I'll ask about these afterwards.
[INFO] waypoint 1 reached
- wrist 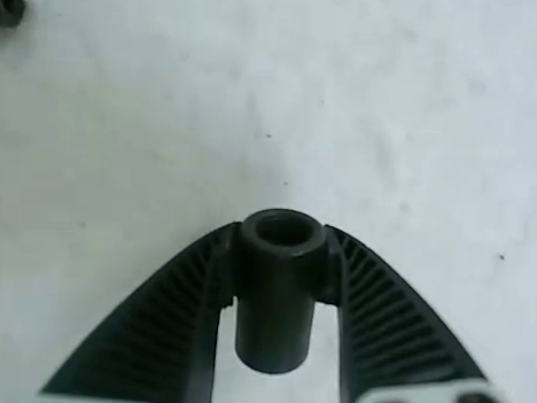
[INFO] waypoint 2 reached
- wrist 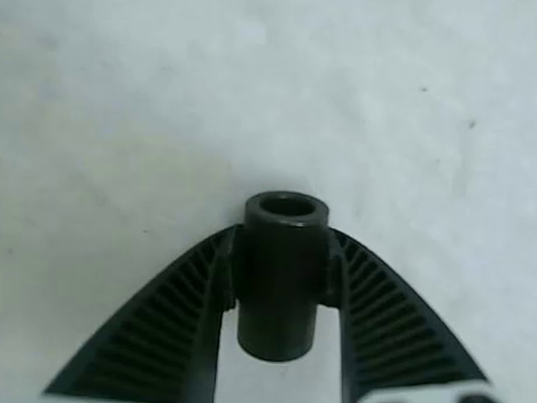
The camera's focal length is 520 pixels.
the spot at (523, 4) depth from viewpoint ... 11.1 centimetres
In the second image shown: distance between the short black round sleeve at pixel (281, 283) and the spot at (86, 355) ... 4.4 centimetres
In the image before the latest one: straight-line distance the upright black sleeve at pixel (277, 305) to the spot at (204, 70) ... 6.6 centimetres
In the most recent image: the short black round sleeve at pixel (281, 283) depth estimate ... 11.8 centimetres
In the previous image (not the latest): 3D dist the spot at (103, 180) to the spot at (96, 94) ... 2.3 centimetres
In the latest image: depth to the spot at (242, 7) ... 11.5 centimetres
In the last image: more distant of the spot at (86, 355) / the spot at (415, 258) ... the spot at (415, 258)
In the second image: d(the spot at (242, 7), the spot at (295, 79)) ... 2.0 centimetres
